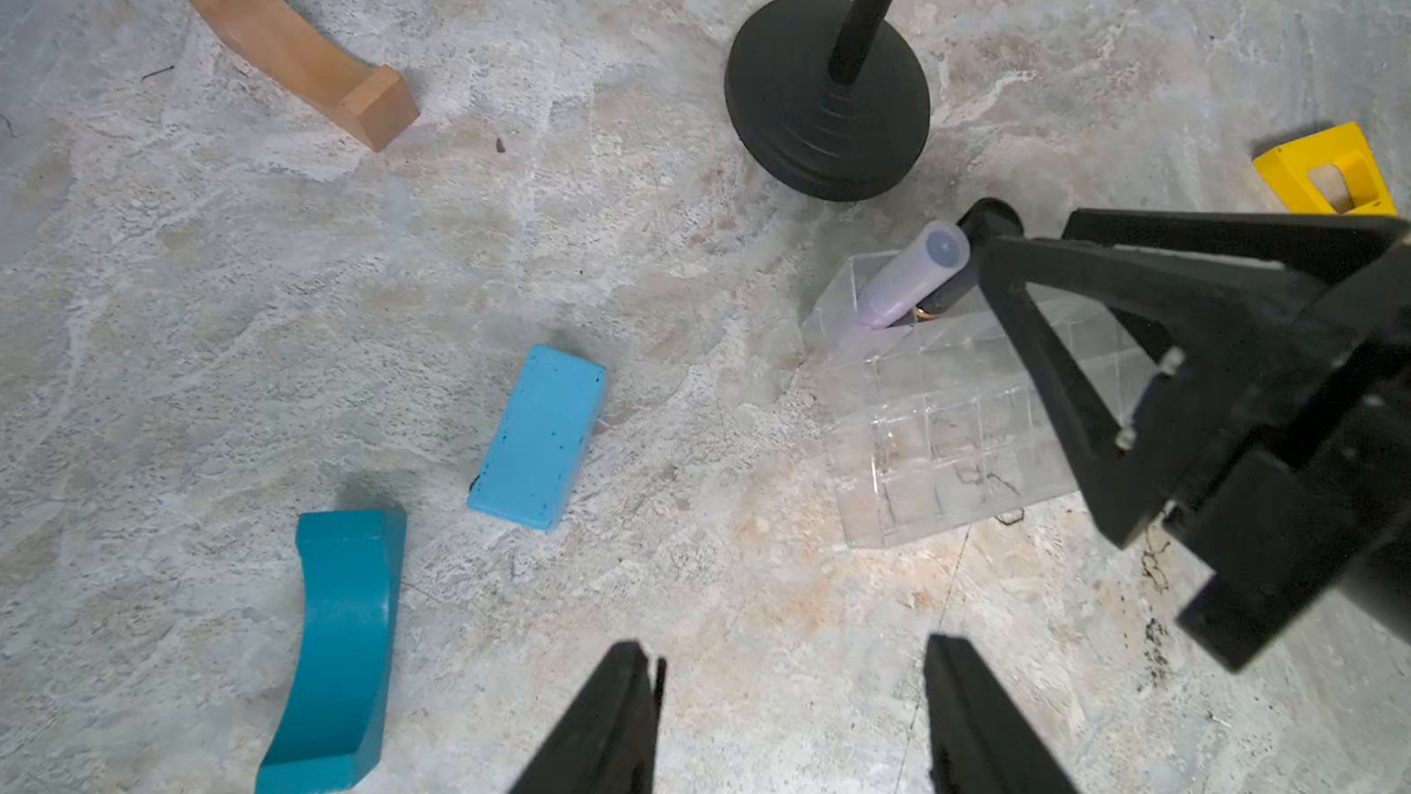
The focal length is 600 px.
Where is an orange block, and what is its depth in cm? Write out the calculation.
Position in the image: (302, 58)
Opposite edges: (281, 87), (320, 33)
Apparent span = sqrt((320 - 281)^2 + (87 - 33)^2) = 67 px
Physical span: about 2.6 cm
Distance from the camera = focal length * physical span / apparent span = 600 * 2.6 / 67 = 23.3 cm
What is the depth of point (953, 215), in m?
0.326
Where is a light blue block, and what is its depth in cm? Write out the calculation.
Position in the image: (539, 435)
Opposite edges: (500, 423), (584, 456)
Apparent span = sqrt((584 - 500)^2 + (456 - 423)^2) = 90 px
Physical span: about 3.1 cm
Distance from the camera = focal length * physical span / apparent span = 600 * 3.1 / 90 = 20.7 cm
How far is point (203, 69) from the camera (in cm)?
24.6
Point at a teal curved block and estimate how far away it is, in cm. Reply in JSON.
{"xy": [339, 651], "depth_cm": 19.7}
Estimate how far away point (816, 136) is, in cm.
29.6
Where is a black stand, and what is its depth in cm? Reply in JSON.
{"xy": [825, 99], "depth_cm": 30.0}
